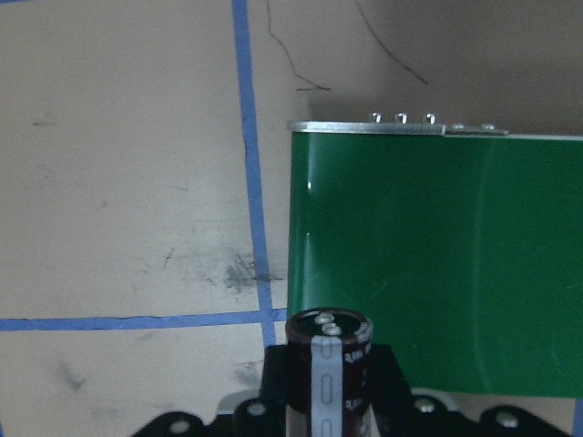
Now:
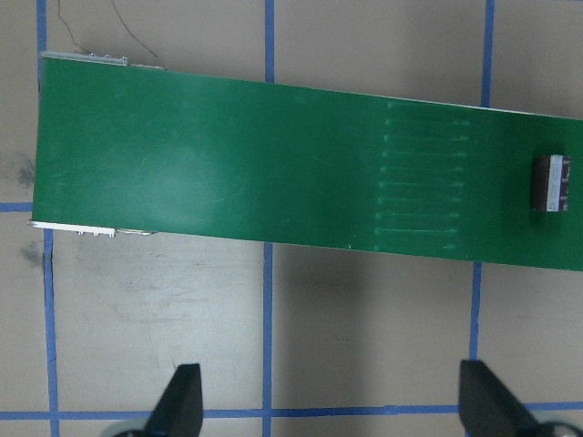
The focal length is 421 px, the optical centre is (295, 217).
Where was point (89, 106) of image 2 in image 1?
[384, 209]
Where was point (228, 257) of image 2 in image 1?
hidden
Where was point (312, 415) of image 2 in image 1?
out of view
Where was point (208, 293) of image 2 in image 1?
hidden
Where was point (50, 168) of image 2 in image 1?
hidden
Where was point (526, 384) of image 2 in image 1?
out of view
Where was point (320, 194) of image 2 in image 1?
out of view
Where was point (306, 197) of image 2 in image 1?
out of view
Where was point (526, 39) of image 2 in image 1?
out of view
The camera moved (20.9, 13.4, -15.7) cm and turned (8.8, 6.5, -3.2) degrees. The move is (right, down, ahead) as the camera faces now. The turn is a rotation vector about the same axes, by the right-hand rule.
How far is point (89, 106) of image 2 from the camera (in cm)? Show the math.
Match in image 1: (384, 209)
Lens distortion: small
Corrected for the turn = (384, 209) rotated by (-8.8, -6.5, 3.2) degrees = (334, 277)
Disparity in x = 334 - 89 = 245 px
Pixels from centre = 334 - 295 = 39 px
Depth = (focal length * move right - pixels from centre * move ahead) / disparity = (421 * 20.9 - 39 * (-15.7)) / 245 = (8798.9 - (-612.3)) / 245 = 9411.2 / 245 = 38.4 cm
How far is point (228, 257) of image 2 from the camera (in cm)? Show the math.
Match in image 1: hidden, so can't triangulate
Estimated depth ≈ 47.7 cm
